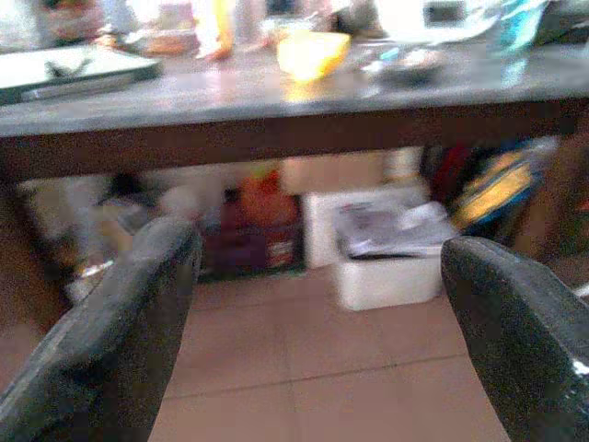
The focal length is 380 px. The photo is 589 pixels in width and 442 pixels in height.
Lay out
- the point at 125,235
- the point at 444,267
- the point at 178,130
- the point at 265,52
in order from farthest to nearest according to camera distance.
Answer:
the point at 125,235 > the point at 265,52 > the point at 178,130 > the point at 444,267

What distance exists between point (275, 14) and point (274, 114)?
2.143 ft

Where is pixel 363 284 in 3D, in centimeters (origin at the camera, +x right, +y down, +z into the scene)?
(18.5, 18.8, 104.6)

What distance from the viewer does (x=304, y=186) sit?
3.678 feet

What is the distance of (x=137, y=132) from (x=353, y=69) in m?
0.371

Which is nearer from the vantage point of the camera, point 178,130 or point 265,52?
point 178,130

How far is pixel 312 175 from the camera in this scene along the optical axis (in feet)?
3.619

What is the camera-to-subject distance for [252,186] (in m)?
1.145

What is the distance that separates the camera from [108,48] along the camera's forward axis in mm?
826

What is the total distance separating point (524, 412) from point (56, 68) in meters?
0.756

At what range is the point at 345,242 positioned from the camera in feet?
3.260

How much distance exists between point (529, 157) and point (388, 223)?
1.257ft

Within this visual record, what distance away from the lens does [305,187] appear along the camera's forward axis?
44.24 inches

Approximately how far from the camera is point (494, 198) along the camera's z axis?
1.009m

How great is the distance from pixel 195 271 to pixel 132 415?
0.038m

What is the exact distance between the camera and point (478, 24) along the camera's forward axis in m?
0.877

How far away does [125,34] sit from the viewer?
85.2 centimetres

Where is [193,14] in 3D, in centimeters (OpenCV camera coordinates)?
(-23.5, -45.9, 83.7)

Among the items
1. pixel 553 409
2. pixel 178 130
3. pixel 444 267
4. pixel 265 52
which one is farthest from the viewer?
pixel 265 52

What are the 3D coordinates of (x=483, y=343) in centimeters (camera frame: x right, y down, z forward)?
(4.2, 2.8, 8.2)

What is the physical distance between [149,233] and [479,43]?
40.44 inches

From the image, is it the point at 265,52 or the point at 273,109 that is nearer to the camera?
the point at 273,109
